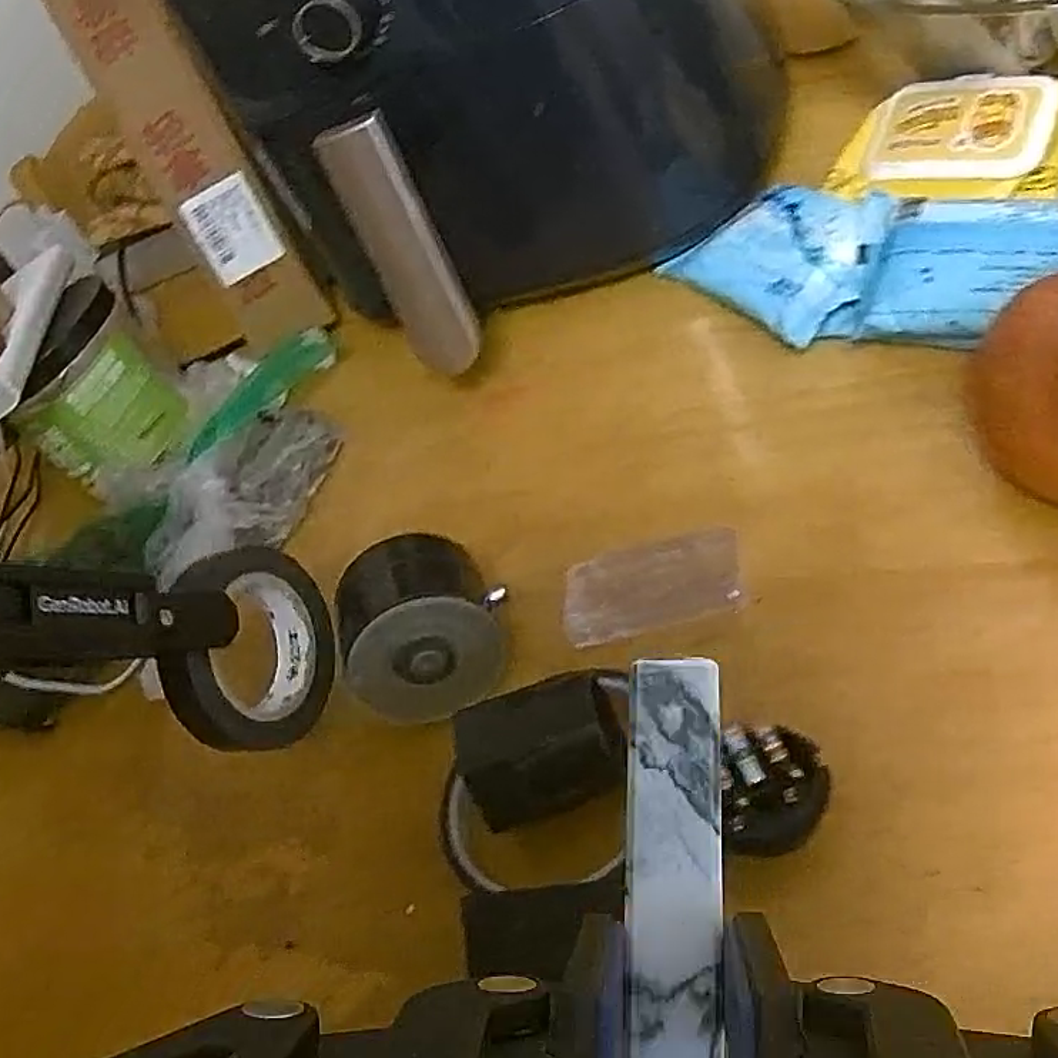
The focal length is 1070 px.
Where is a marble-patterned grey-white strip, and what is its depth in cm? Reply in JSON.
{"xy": [673, 920], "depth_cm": 13.0}
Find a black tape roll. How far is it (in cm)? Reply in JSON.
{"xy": [190, 689], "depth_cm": 28.4}
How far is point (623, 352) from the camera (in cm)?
48.7
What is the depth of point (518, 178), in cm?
46.2
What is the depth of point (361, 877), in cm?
37.1
